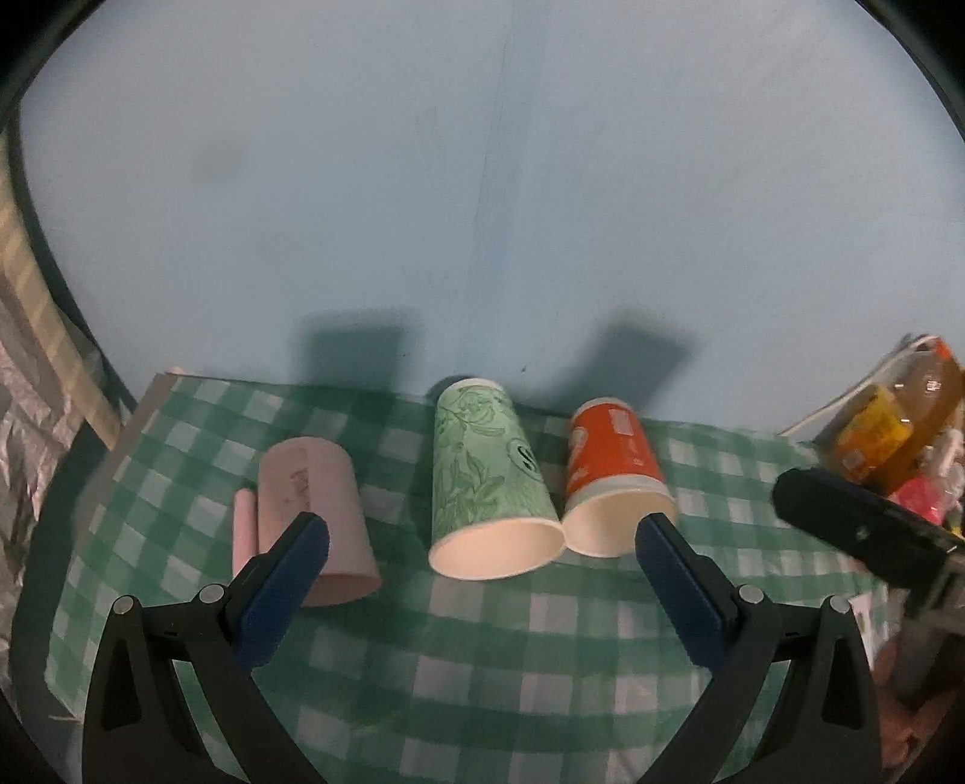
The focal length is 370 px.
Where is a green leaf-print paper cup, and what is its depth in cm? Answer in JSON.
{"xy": [494, 515], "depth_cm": 18.3}
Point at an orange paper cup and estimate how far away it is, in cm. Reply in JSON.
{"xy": [614, 480], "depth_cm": 20.9}
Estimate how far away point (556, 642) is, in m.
0.213
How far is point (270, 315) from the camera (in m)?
0.269
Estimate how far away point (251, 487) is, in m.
0.249
